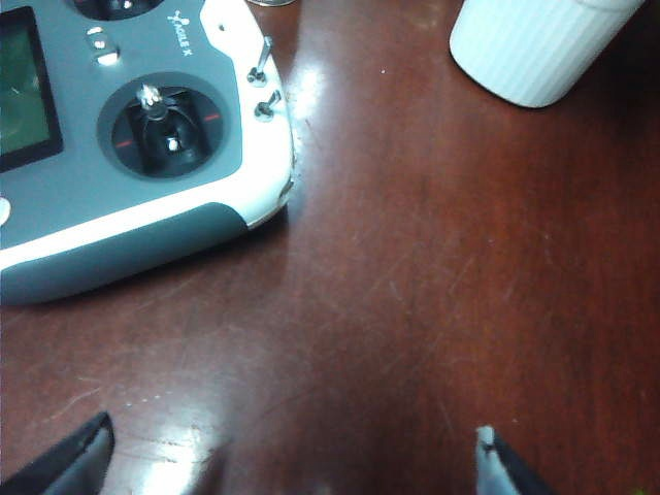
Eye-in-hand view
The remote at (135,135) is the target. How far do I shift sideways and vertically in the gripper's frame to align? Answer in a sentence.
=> Aligning the claw with the remote at (135,135) in the gripper's frame takes 7.7 cm left and 2.6 cm up.
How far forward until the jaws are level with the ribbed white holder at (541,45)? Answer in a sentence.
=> Measured along the approach axis, the fingertips are short of the ribbed white holder at (541,45) by 21.9 cm.
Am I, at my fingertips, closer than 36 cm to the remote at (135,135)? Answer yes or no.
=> yes
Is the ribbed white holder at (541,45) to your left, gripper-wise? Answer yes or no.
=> no
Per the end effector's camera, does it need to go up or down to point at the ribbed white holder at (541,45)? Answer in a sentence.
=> In the gripper's camera frame, the direction toward the ribbed white holder at (541,45) is up.
